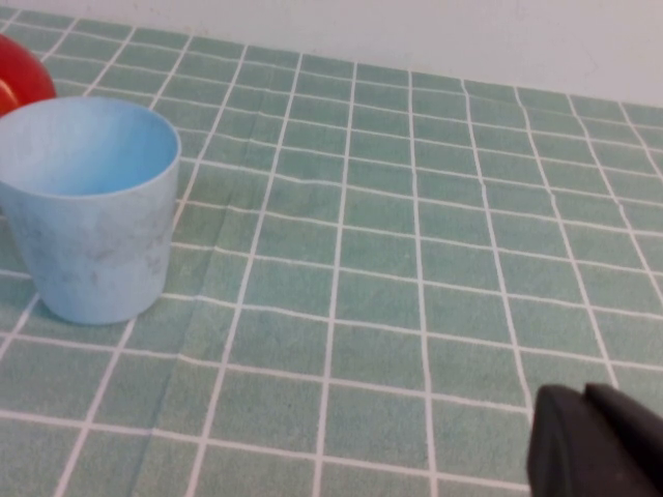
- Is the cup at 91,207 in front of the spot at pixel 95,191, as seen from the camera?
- Yes
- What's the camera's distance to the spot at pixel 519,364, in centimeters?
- About 32.0 centimeters.
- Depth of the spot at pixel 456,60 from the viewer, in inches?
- Its depth is about 22.0 inches.
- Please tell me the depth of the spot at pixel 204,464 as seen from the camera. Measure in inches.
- I'd estimate 9.9 inches.
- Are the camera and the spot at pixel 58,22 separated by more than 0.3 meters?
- Yes
